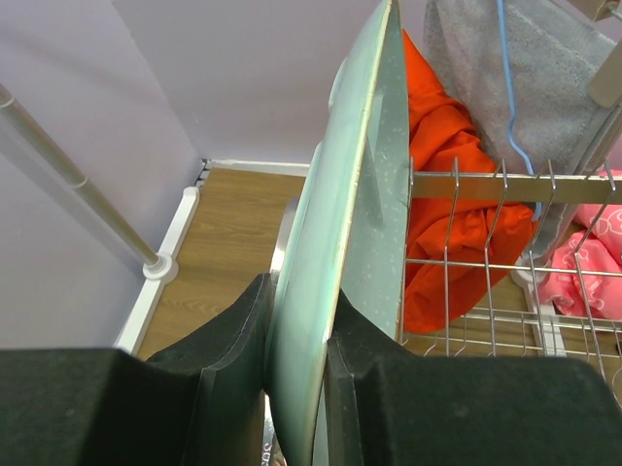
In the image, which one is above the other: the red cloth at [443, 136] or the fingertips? The red cloth at [443, 136]
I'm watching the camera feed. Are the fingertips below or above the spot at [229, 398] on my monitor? Above
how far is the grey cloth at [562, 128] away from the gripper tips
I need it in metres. 0.218 metres
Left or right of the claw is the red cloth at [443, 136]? Right
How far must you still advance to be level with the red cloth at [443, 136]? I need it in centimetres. 22.4 centimetres
